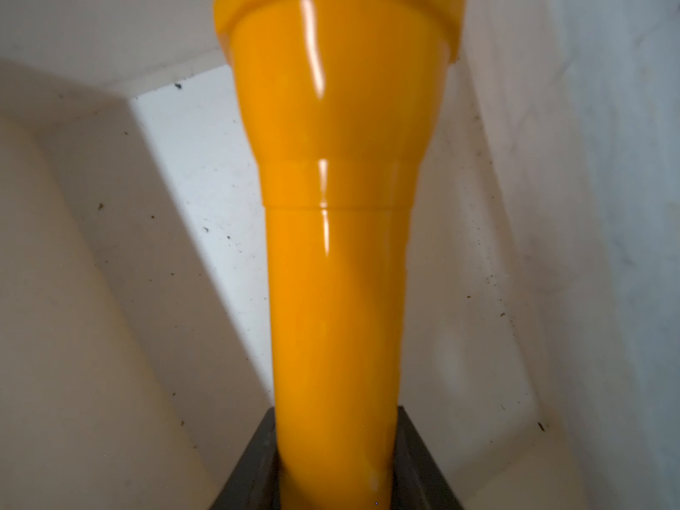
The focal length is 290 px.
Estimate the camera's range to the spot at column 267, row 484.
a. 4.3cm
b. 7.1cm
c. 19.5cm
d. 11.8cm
b
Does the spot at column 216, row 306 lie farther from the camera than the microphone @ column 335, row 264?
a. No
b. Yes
b
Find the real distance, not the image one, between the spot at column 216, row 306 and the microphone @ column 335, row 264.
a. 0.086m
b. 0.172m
a
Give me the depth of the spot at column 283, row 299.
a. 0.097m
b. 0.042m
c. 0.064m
c
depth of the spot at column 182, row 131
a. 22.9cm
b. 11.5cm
b
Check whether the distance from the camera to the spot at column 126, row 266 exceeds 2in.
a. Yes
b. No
a
